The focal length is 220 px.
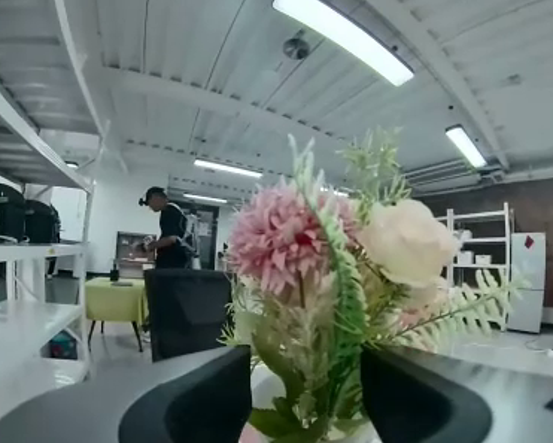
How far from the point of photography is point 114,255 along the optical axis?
14.032ft

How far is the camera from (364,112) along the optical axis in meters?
2.62

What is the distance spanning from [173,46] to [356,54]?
5.545 ft

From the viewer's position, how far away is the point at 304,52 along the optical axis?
4.712 ft

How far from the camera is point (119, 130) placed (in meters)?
3.32

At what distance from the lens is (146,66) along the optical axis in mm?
2049

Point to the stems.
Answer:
(315, 387)

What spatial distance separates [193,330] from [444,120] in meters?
3.53

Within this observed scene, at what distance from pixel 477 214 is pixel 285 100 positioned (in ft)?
11.98

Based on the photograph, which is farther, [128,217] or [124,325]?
[128,217]

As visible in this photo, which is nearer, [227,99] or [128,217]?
[227,99]

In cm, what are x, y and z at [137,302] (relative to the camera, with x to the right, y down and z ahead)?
(-135.2, 74.8, 195.3)

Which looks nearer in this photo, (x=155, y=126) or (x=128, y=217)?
(x=155, y=126)

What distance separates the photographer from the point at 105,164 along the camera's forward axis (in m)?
4.20

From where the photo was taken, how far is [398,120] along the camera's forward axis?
8.596ft

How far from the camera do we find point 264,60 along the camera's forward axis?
2.00 m

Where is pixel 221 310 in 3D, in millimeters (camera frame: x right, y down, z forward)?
(-315, 491, 1190)

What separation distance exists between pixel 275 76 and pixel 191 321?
2.12 metres
